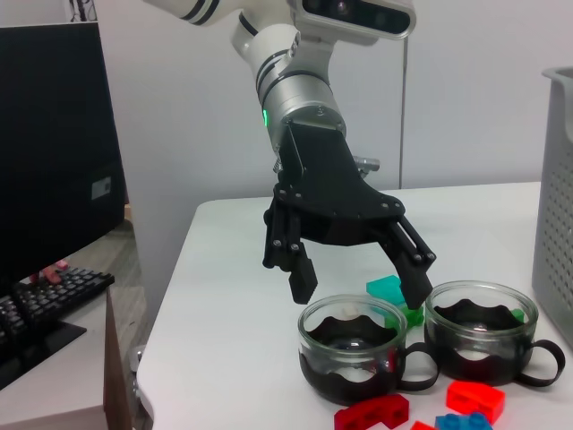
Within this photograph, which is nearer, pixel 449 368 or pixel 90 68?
pixel 449 368

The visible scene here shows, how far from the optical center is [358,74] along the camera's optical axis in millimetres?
745

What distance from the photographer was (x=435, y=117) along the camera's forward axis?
766mm

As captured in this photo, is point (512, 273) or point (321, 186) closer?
point (321, 186)

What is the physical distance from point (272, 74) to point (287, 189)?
0.141m

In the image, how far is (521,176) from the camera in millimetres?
792

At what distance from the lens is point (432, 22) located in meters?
0.718

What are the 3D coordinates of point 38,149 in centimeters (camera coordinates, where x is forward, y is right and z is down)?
(79.6, -36.9, -9.9)

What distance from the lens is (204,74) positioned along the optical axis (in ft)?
2.460

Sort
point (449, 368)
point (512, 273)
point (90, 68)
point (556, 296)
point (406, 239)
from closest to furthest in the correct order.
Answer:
point (406, 239) < point (449, 368) < point (556, 296) < point (512, 273) < point (90, 68)

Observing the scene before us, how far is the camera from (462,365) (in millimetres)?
381

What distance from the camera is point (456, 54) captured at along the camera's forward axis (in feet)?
2.404

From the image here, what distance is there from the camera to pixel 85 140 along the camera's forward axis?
887 millimetres

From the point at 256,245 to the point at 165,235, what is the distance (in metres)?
0.266

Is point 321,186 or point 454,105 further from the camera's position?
point 454,105

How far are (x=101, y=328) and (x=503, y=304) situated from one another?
67.3 cm

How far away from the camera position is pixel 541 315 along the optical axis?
46.7 centimetres

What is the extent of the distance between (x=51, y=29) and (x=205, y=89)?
0.234 metres

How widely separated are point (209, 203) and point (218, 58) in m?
0.201

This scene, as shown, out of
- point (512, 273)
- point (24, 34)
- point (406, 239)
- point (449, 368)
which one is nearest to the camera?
point (406, 239)

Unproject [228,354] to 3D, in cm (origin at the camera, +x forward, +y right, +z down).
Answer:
(44.0, -5.1, 11.1)

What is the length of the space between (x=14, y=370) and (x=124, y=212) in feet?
1.180

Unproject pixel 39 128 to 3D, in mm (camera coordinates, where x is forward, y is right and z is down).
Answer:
(792, -365, -128)
